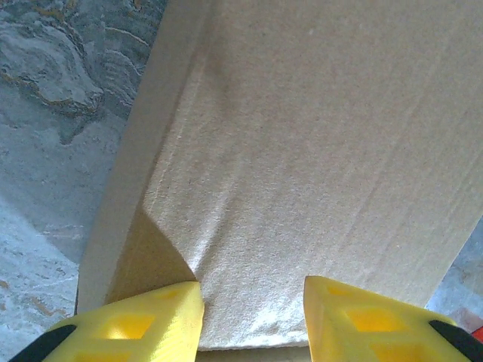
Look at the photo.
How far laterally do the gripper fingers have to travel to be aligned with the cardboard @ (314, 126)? 0.7 inches right
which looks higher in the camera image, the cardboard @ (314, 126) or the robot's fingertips the cardboard @ (314, 126)
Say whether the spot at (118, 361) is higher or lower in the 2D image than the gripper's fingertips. lower
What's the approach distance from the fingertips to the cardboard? approximately 0.7 inches
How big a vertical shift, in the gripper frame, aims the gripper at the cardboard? 1.9 inches up
